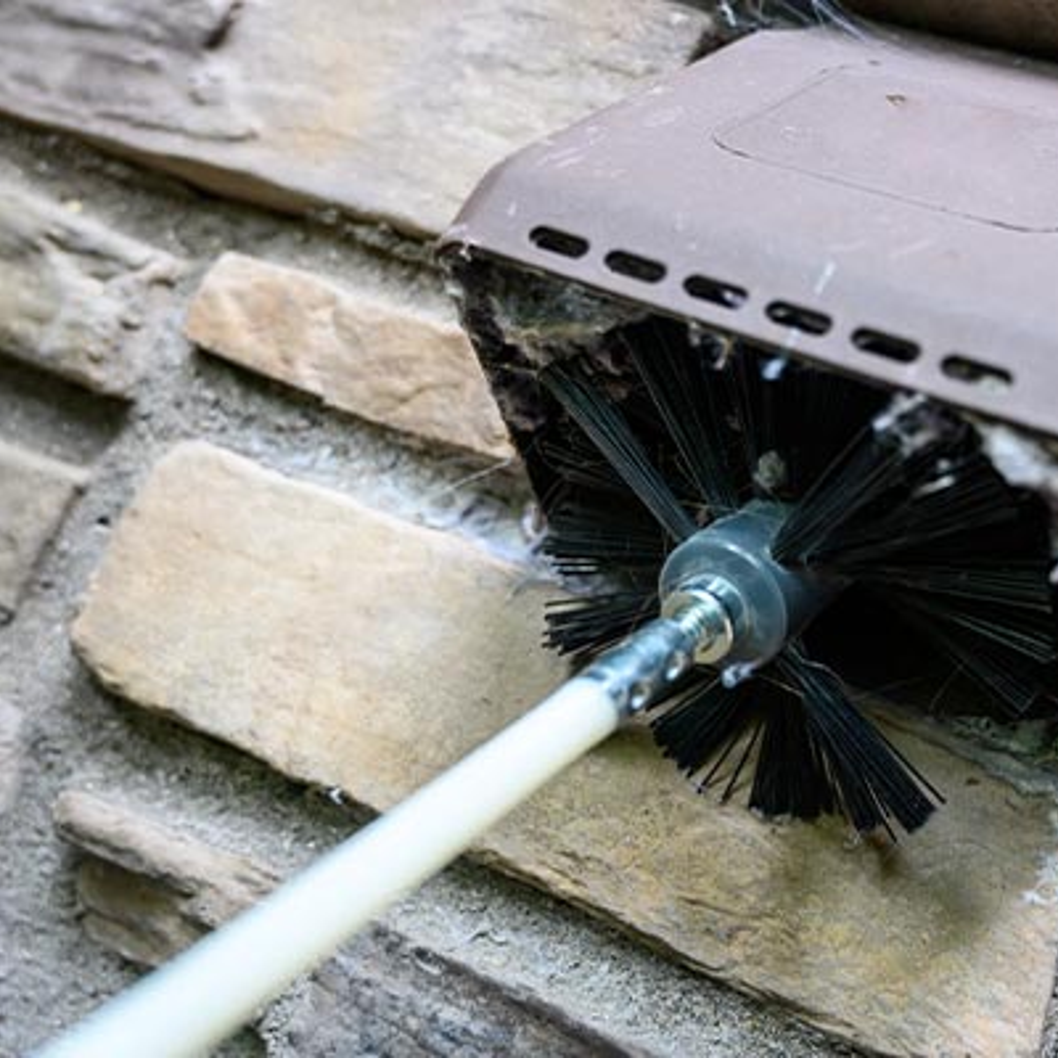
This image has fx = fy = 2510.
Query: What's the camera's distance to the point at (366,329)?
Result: 55.3 cm
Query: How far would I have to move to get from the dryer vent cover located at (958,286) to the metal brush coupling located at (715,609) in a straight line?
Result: 7.7 cm
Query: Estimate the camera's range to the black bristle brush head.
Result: 45.0 cm
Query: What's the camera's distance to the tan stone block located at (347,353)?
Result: 55.3 cm
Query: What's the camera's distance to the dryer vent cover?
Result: 42.0 cm
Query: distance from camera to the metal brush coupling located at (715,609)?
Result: 45.5 cm
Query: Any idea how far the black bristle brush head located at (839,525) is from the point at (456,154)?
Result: 15.9 cm
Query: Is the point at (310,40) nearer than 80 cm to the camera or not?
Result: yes
